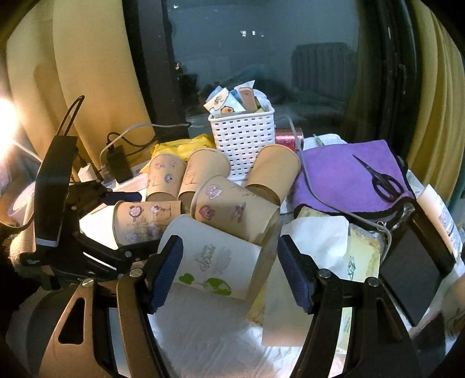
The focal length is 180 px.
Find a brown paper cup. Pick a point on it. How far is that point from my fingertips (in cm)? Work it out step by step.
Where the fingertips would meet: at (231, 239), depth ≈ 12.9 cm
Brown paper cup: at (273, 174), depth ≈ 21.8 cm
Ahead = object depth − fingertip depth = 21.8 − 12.9 = 8.9 cm
Right of the fingertips ≈ 5.3 cm
Down from the fingertips ≈ -5.7 cm
Total distance = √(ahead² + right² + down²) = √(8.9² + 5.3² + (-5.7)²) = 11.8 cm
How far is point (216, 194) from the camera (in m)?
0.187
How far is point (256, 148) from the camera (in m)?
0.276
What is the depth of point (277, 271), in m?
0.120
